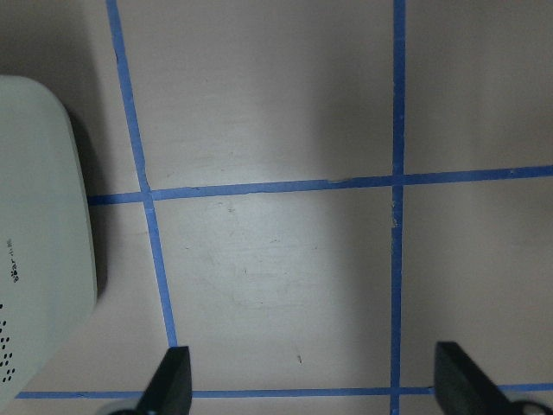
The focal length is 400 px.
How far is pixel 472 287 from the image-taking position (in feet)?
1.314

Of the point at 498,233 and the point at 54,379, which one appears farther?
the point at 54,379

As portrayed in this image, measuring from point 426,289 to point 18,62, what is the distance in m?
0.444

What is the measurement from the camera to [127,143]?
0.380 m

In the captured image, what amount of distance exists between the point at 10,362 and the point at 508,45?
0.459m

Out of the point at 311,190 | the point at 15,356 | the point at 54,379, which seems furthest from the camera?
the point at 54,379

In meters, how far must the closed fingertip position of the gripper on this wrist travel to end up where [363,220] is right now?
0.241

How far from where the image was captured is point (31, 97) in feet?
1.057

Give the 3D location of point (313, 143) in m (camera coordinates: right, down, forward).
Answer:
(0.032, -0.061, 0.368)

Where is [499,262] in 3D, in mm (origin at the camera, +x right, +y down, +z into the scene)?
(216, 52, 391)

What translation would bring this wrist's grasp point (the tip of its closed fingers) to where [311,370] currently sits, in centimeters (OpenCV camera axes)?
(2.4, 12.0, 28.2)

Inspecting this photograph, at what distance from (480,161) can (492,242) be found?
8.2 cm

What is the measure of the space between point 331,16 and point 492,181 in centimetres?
20.7

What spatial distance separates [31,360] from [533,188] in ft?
1.481

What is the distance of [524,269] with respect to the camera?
39.1cm

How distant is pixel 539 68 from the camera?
33.7cm

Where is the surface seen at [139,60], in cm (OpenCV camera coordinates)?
(-12.4, -13.3, 35.7)

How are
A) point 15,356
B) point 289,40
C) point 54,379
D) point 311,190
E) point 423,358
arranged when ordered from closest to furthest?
point 15,356
point 289,40
point 311,190
point 423,358
point 54,379

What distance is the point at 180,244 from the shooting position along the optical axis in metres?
0.407

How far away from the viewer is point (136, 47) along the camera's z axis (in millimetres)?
354

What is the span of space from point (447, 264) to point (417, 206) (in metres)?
0.069

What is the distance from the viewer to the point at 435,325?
0.416 m

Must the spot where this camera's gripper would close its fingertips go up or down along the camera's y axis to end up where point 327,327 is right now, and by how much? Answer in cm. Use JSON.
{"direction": "down", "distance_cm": 6.8}

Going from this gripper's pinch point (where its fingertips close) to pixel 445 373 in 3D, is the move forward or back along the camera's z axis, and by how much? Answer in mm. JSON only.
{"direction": "back", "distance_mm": 25}

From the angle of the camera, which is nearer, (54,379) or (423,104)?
(423,104)

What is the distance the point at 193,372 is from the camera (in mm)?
454
